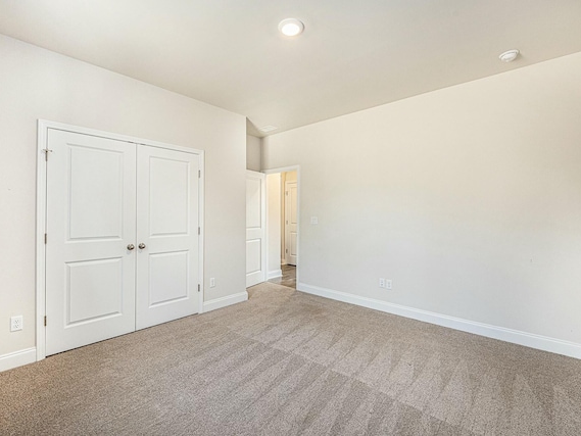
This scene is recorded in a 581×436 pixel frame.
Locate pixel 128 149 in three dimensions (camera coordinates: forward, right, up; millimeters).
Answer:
(2904, -1776, 747)

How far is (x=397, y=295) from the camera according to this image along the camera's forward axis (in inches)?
144

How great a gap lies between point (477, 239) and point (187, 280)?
11.2ft

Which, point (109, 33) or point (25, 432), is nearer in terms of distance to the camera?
point (25, 432)

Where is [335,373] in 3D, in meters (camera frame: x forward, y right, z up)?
(2.27, 0.36, -1.27)

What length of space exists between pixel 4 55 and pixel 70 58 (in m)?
0.48

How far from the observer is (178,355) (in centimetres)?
248

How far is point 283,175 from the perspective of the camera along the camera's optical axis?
685 cm

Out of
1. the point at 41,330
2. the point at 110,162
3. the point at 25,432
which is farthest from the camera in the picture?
the point at 110,162

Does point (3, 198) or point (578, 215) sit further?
point (578, 215)

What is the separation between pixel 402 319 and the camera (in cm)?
352

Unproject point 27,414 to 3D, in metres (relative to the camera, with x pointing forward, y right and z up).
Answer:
(1.69, -1.71, -1.27)

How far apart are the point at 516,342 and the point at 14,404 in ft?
14.1

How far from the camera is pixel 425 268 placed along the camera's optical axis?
3.46 meters

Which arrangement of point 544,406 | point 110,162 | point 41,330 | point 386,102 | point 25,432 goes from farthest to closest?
point 386,102 > point 110,162 > point 41,330 > point 544,406 > point 25,432

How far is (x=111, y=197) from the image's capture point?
2776 millimetres

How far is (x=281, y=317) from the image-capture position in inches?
137

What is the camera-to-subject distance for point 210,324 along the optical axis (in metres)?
3.20

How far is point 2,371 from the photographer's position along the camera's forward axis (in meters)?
2.14

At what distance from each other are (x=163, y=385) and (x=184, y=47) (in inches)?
111

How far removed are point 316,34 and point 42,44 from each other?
2.39m

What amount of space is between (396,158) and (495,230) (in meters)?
1.36

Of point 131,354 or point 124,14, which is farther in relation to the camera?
point 131,354
